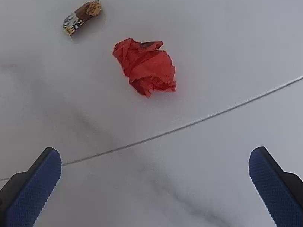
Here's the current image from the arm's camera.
Query: Jaw opening for the crumpled red paper located at column 146, row 70?
a) 0.01 m b) 0.05 m c) 0.03 m d) 0.08 m
Result: b
Query: Find the distance between the crumpled red paper located at column 146, row 70 and the camera.
a) 0.36 m b) 0.21 m
Result: b
